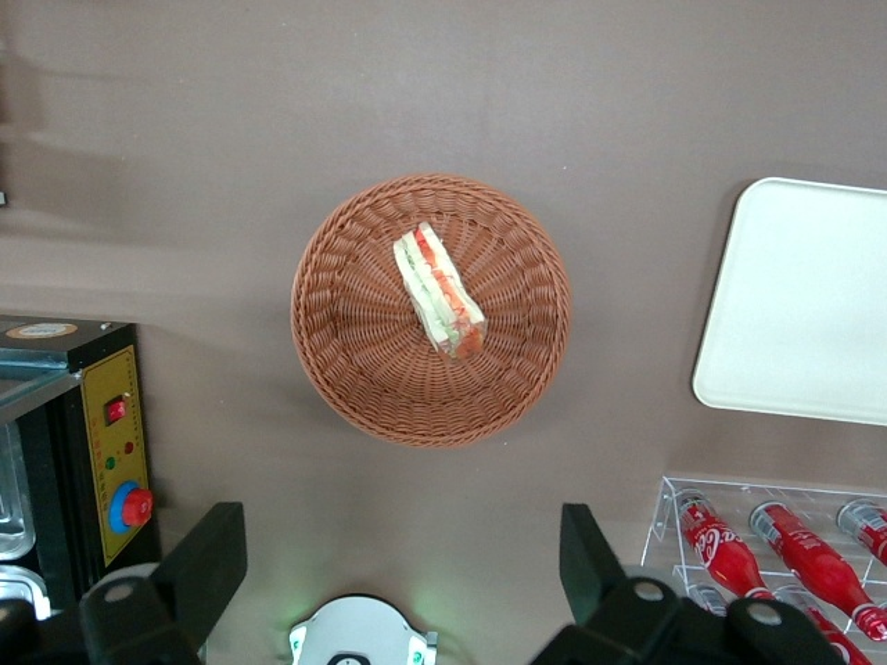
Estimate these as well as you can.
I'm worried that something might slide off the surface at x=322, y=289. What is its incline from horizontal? around 58°
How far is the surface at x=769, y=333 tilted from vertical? around 90°
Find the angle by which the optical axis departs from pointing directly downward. around 15°
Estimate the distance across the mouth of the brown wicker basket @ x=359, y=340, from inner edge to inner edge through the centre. around 27.4 cm
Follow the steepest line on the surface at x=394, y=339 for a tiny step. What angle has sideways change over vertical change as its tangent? around 88°
